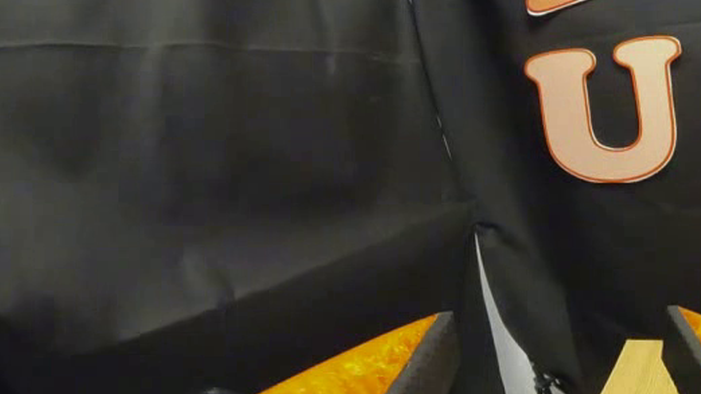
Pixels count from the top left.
Which sits closer to the camera, pixel (568, 214) or pixel (662, 61), in this frame? Return JSON. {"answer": "pixel (662, 61)"}
What is the true 3D distance from pixel (407, 152) to pixel (261, 226)? Answer in cm. Return JSON. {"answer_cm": 38.9}
In terms of distance to the camera, which is greater: pixel (407, 152) or pixel (663, 105)? Return JSON. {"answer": "pixel (407, 152)"}
Does pixel (199, 123) lie beyond 47 centimeters of the camera? Return JSON. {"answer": true}
Tell me the distance from the viewpoint to pixel (207, 229). Answer in cm. Return JSON. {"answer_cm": 59.0}
I'd like to know the distance between pixel (207, 229) and pixel (568, 214). Answer in cm. Return JSON. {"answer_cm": 72.3}
What's the distance to pixel (261, 226) from the camera position? Answer in cm. Return JSON. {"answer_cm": 64.7}
